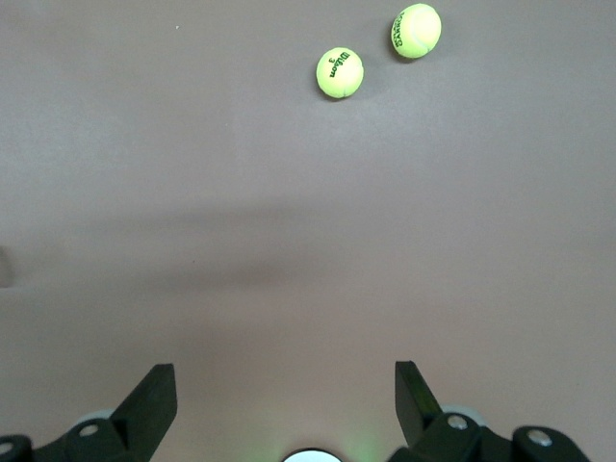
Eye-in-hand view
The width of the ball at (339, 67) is 6.8 cm.
